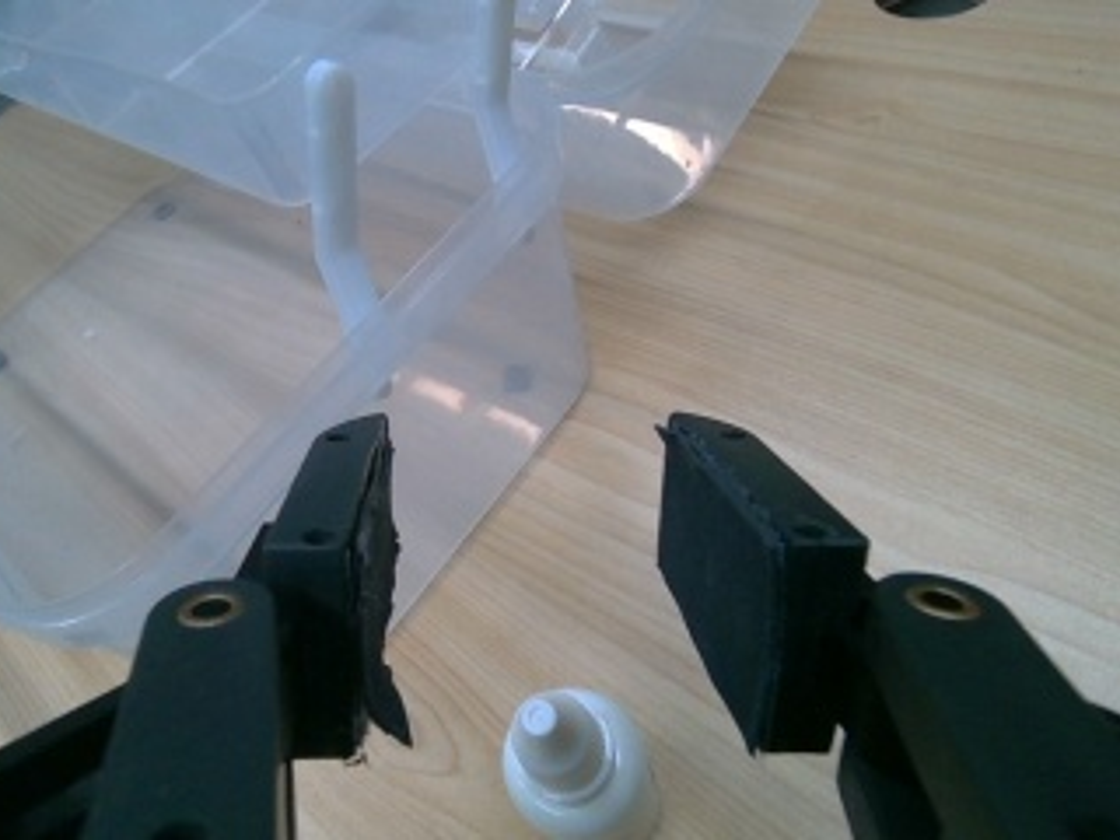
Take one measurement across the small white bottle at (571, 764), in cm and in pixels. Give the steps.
Real span ≈ 3.0 cm
Edge pixels: (505, 764), (649, 764)
Span in the image = 649 − 505 = 144 px
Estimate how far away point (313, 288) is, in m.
0.349
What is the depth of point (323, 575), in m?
0.072
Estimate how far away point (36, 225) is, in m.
0.456
